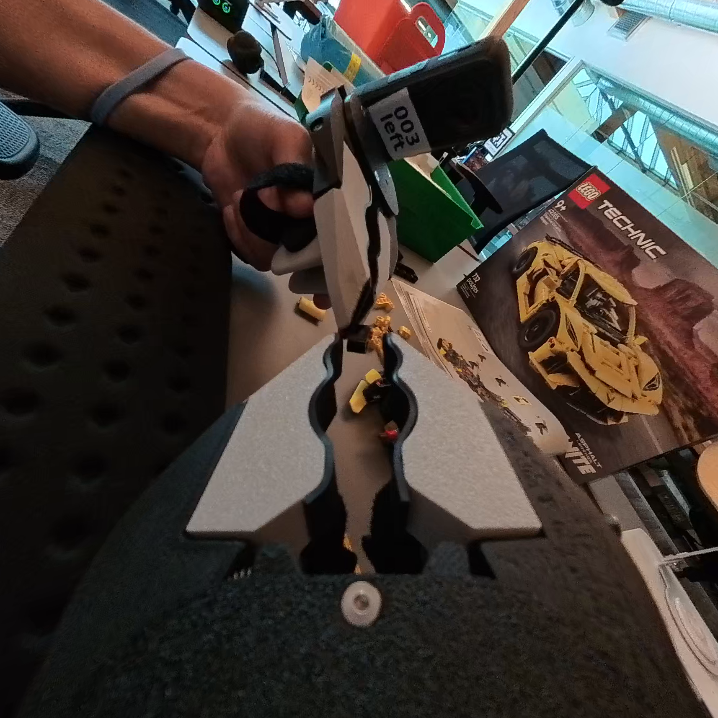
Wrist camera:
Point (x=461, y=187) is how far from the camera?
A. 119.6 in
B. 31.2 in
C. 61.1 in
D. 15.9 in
C
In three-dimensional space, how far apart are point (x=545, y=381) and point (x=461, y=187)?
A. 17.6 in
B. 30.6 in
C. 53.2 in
C
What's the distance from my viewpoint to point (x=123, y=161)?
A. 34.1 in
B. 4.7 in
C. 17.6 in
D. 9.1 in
D
